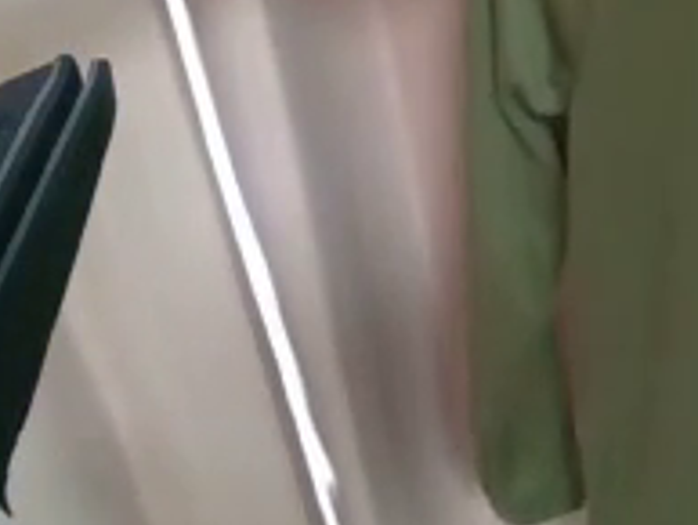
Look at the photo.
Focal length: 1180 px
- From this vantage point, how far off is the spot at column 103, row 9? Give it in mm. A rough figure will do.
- 492 millimeters, roughly.
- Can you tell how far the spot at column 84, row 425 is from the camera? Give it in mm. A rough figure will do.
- Approximately 662 millimeters.
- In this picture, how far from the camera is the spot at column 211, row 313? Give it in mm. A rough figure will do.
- Somewhere near 624 millimeters.
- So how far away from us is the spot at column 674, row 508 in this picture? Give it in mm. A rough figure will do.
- The camera is 528 millimeters from the spot at column 674, row 508.
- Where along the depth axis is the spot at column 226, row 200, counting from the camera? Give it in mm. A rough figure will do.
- Its depth is about 575 millimeters.
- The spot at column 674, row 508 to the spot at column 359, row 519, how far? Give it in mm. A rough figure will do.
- roughly 290 millimeters
